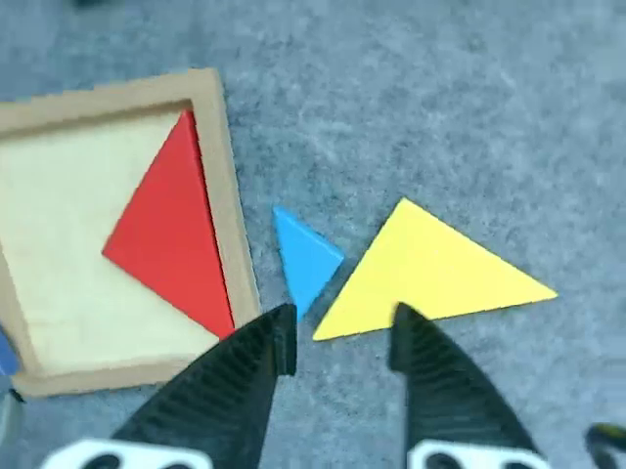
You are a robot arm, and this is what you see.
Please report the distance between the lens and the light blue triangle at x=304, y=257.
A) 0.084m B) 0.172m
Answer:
B) 0.172m
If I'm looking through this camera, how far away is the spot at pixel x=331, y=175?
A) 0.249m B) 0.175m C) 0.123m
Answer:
B) 0.175m
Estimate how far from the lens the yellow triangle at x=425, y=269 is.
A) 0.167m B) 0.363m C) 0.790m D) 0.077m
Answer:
A) 0.167m
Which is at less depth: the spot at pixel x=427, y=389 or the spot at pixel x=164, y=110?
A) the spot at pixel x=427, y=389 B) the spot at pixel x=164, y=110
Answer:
A) the spot at pixel x=427, y=389
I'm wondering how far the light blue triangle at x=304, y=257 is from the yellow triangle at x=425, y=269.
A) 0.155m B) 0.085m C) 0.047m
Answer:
C) 0.047m
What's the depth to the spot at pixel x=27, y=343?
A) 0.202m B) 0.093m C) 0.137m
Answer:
A) 0.202m
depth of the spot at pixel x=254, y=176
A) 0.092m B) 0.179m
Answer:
B) 0.179m
